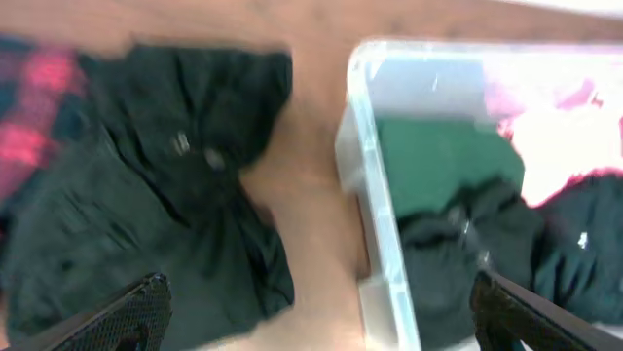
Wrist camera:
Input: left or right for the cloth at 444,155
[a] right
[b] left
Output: [a] right
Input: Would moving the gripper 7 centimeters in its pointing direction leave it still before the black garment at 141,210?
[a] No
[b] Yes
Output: [b] Yes
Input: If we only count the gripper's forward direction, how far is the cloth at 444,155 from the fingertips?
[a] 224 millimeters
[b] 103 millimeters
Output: [a] 224 millimeters
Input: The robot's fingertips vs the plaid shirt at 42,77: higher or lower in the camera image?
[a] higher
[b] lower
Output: [b] lower
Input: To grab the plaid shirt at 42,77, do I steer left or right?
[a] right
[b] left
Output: [b] left
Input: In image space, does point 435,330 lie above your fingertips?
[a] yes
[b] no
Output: [b] no
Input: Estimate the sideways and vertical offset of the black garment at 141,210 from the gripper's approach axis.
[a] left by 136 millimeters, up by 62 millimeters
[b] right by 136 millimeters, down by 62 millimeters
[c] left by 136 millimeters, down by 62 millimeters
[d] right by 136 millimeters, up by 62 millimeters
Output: [c] left by 136 millimeters, down by 62 millimeters
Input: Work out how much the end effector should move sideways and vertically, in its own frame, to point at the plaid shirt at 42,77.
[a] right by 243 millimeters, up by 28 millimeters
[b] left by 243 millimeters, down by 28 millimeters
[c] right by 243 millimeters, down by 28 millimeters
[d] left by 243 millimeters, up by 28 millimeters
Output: [d] left by 243 millimeters, up by 28 millimeters
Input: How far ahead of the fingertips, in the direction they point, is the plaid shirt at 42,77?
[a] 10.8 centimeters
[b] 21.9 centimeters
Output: [b] 21.9 centimeters
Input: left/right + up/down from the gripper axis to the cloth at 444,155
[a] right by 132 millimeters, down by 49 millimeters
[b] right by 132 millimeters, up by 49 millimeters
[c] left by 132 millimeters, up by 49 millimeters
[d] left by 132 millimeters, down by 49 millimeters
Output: [a] right by 132 millimeters, down by 49 millimeters
